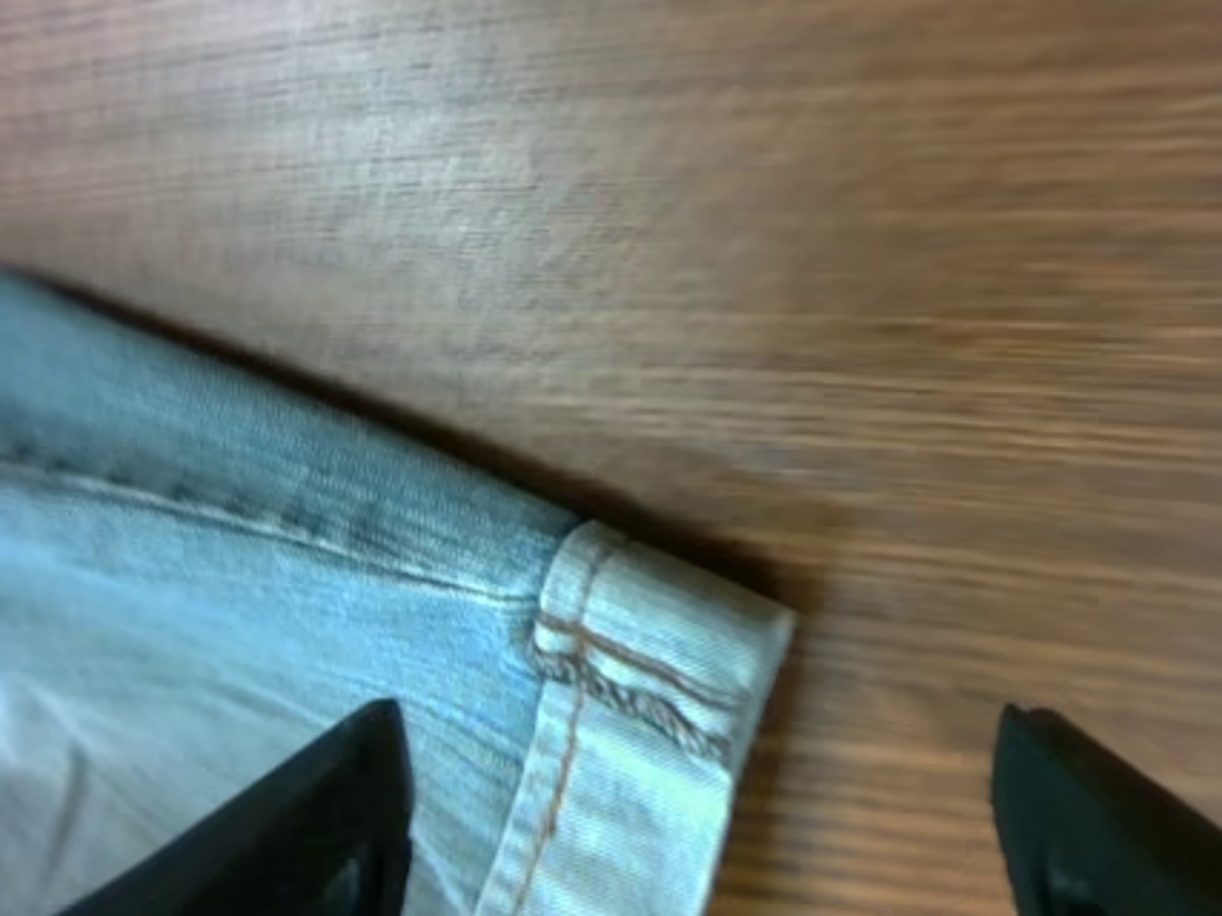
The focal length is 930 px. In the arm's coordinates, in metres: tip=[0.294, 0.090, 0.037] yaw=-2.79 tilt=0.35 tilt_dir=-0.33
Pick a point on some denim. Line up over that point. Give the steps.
Denim: pixel (150, 559)
Where the gripper would land: (814, 574)
Gap right in the picture ≈ -0.126 m
Gap up in the picture ≈ -0.011 m
Picture right, in the arm's axes = (cos(yaw), sin(yaw)) = (cos(-2.79), sin(-2.79)) = (-0.939, -0.344)
Picture up, in the arm's axes = (-sin(yaw), cos(yaw)) = (0.344, -0.939)
Move = gap right * picture right + gap up * picture up = -0.126 * (-0.939, -0.344) + (-0.011) * (0.344, -0.939) = (0.115, 0.054) m
Target = tip + move = (0.294, 0.090) + (0.115, 0.054) = (0.409, 0.144) m
Length of the move = sqrt(0.115^2 + 0.054^2) = 0.127 m
Lined up already (within 0.02 m)? 0.127 >= 0.02, so no
